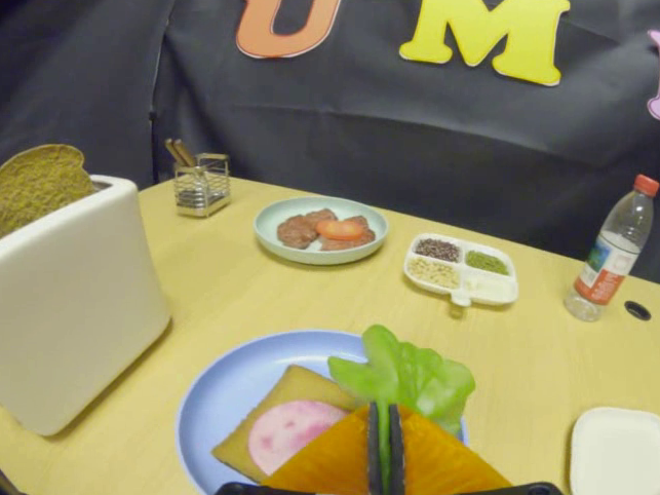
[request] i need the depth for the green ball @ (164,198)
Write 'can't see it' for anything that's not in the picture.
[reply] can't see it
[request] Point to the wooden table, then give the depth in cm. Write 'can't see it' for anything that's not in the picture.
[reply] (224,299), 35.1 cm
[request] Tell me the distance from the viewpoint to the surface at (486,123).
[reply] 59.4 cm
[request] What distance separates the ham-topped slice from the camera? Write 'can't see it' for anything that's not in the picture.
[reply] 18.3 cm
